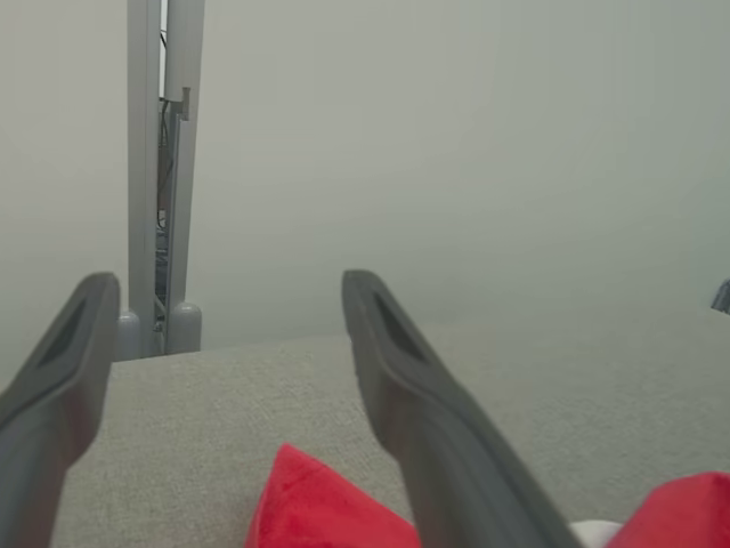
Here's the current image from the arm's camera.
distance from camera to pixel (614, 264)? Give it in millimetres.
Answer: Somewhere near 973 mm.
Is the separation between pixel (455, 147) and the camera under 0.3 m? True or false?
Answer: false
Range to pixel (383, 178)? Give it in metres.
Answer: Looks like 0.70 m.
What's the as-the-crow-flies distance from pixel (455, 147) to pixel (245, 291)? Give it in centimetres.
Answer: The distance is about 32 cm.
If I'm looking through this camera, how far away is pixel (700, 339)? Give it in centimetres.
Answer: Roughly 58 cm.
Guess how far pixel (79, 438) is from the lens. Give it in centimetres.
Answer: Estimated at 8 cm.
